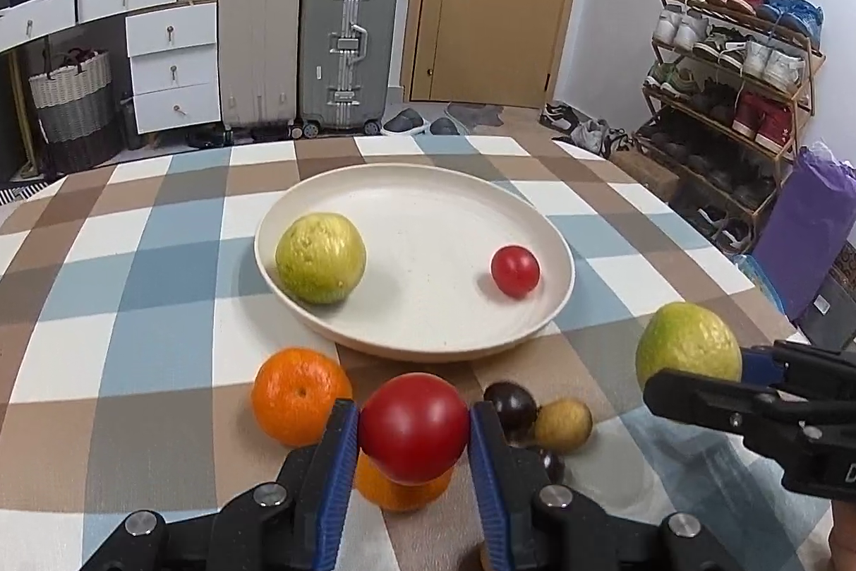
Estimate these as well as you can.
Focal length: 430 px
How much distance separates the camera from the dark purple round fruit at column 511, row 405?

201 millimeters.

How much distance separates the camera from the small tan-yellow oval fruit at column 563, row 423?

196 millimeters.

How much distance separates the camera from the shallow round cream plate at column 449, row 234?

350 millimeters.

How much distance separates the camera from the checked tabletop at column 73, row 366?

209 millimeters.

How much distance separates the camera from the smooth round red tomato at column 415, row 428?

103 millimeters.

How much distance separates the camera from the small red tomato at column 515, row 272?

286 millimeters.

